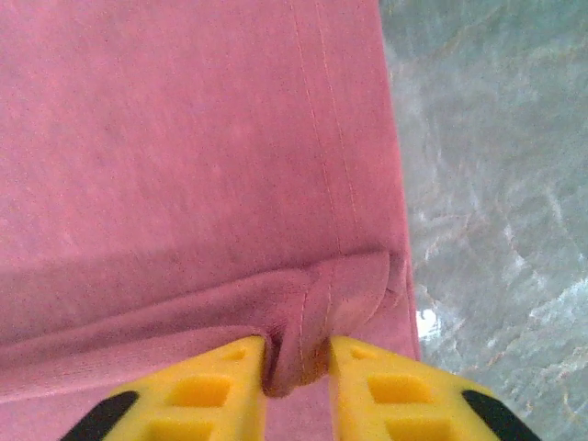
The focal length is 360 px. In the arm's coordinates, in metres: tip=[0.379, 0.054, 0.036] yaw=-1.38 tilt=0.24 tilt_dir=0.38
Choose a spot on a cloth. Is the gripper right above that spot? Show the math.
Cloth: pixel (203, 197)
Going straight down, the gripper lands at: (299, 349)
Gap right in the image ≈ -0.028 m
Gap up in the image ≈ 0.038 m
Image right, in the arm's axes = (cos(yaw), sin(yaw)) = (cos(-1.38), sin(-1.38)) = (0.190, -0.982)
Image up, in the arm's axes = (-sin(yaw), cos(yaw)) = (0.982, 0.190)
Move = gap right × image right + gap up × image up = -0.028 × (0.190, -0.982) + 0.038 × (0.982, 0.190) = (0.032, 0.035) m
Goal = tip + move = (0.379, 0.054) + (0.032, 0.035) = (0.411, 0.089) m
Distance to move = √(0.032² + 0.035²) = 0.047 m
Lined up (within 0.02 m)? 0.047 ≥ 0.02, so no
